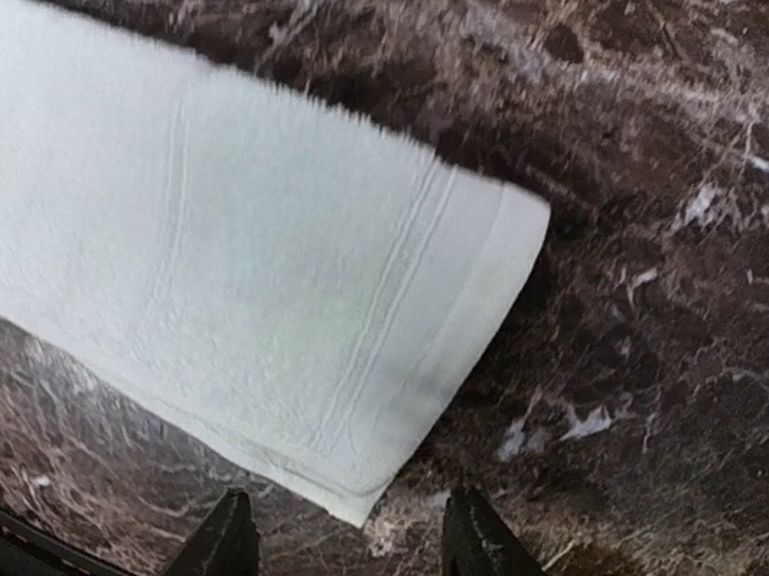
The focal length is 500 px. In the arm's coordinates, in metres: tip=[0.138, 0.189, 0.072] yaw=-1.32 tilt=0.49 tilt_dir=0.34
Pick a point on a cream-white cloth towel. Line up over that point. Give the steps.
Cream-white cloth towel: pixel (273, 269)
Spot straight below the gripper: (360, 425)
Error right in the image: about -0.028 m
Error up in the image: about 0.052 m
Image right, in the arm's axes = (cos(yaw), sin(yaw)) = (cos(-1.32), sin(-1.32)) = (0.248, -0.969)
Image up, in the arm's axes = (-sin(yaw), cos(yaw)) = (0.969, 0.248)
Move = error right * image right + error up * image up = -0.028 * (0.248, -0.969) + 0.052 * (0.969, 0.248) = (0.043, 0.040) m
New position = tip + move = (0.138, 0.189) + (0.043, 0.040) = (0.181, 0.229) m
Distance to move = sqrt(0.043^2 + 0.040^2) = 0.059 m
Lined up before the move (within 0.02 m)? 0.059 >= 0.02, so no
